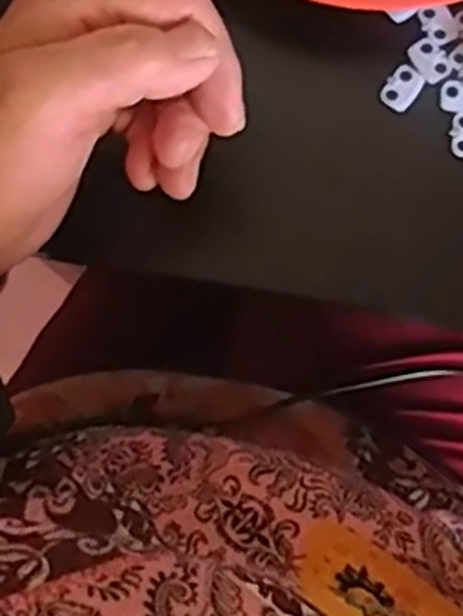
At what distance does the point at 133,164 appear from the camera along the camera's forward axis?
30.3 centimetres

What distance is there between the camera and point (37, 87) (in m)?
0.231

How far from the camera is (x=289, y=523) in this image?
31.0cm

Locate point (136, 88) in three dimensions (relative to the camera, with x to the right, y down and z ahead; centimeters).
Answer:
(-2.7, -6.1, 24.3)

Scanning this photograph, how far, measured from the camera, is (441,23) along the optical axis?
35.0cm

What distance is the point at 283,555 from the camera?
30.2cm

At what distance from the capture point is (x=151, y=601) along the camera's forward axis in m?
0.239

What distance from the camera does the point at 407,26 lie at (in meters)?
0.354

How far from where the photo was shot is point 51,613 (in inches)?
9.08

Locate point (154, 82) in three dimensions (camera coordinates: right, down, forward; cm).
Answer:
(-2.2, -6.4, 24.6)

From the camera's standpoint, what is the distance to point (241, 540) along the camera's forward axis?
302 mm

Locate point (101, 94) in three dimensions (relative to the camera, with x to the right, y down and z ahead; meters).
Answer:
(-0.035, -0.058, 0.238)
